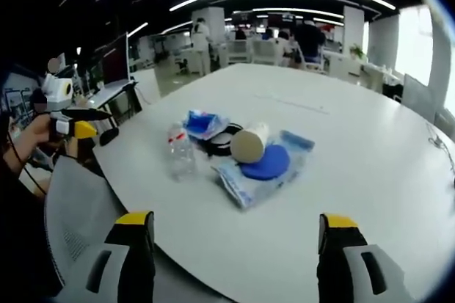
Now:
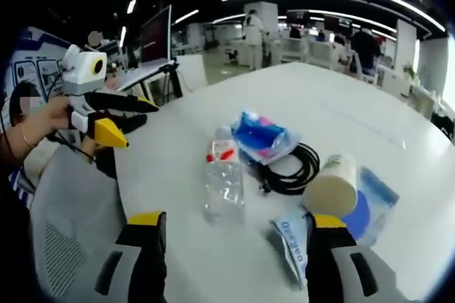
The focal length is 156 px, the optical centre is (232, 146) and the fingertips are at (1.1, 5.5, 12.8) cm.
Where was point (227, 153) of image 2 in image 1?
[179, 136]
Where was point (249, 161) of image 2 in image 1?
[197, 141]
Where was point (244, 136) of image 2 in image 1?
[193, 128]
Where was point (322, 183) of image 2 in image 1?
[237, 138]
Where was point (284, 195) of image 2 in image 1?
[222, 156]
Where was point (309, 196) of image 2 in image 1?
[233, 149]
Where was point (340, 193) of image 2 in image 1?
[250, 141]
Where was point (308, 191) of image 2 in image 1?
[232, 146]
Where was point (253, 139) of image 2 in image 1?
[199, 128]
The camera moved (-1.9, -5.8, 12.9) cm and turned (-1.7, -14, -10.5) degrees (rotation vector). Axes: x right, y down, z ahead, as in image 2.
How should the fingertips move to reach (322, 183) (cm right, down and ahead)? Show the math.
In image 1: (237, 138)
Lens distortion: too large to triangulate
Depth ≈ 15.2 cm
Right of the camera ≈ 10.2 cm
Down from the camera ≈ 4.3 cm
From the fingertips = (right, down, depth) - fingertips = (10.2, 4.3, 15.2) - (1.1, 5.5, 12.8) = (9.1, -1.2, 2.4) cm
Would closing now pinch that exact spot? no
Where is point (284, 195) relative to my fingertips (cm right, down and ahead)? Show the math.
In image 1: (222, 156)
Lens distortion: too large to triangulate
Depth ≈ 21.9 cm
Right of the camera ≈ 7.8 cm
Down from the camera ≈ 7.5 cm
From the fingertips = (right, down, depth) - fingertips = (7.8, 7.5, 21.9) - (1.1, 5.5, 12.8) = (6.7, 2.0, 9.1) cm
Would closing now pinch that exact spot? no
